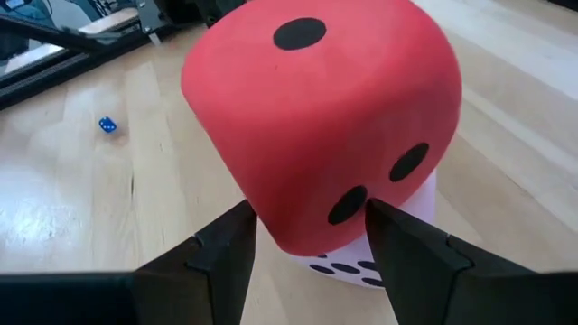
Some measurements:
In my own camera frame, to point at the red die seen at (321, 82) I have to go up.
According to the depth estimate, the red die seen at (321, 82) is 8.2 cm from the camera.
